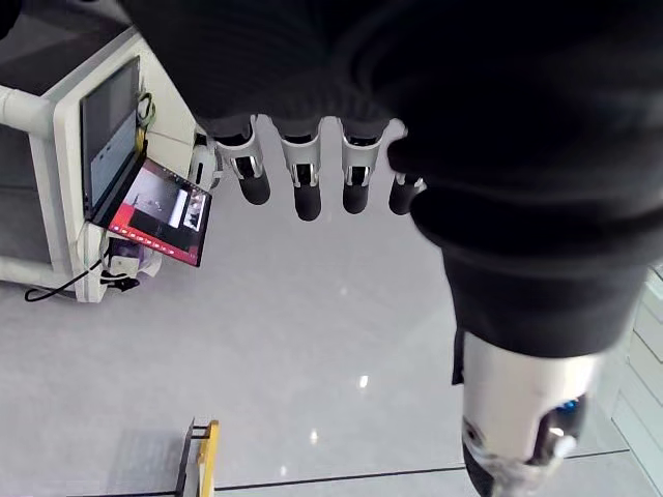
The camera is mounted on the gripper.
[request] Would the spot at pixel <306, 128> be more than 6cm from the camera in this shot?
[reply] Yes.
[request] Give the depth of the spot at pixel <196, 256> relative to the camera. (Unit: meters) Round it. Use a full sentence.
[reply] The distance from the camera to the spot at pixel <196, 256> is 0.74m.
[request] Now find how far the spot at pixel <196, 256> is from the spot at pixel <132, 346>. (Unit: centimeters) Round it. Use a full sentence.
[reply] The estimated distance from the spot at pixel <196, 256> to the spot at pixel <132, 346> is 25cm.
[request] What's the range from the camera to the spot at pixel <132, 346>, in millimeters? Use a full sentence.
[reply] Along the camera's viewing axis, the spot at pixel <132, 346> is 719mm out.
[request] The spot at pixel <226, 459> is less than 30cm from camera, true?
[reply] No.
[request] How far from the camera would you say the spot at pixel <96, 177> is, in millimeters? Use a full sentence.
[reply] In this image, the depth of the spot at pixel <96, 177> is roughly 589mm.
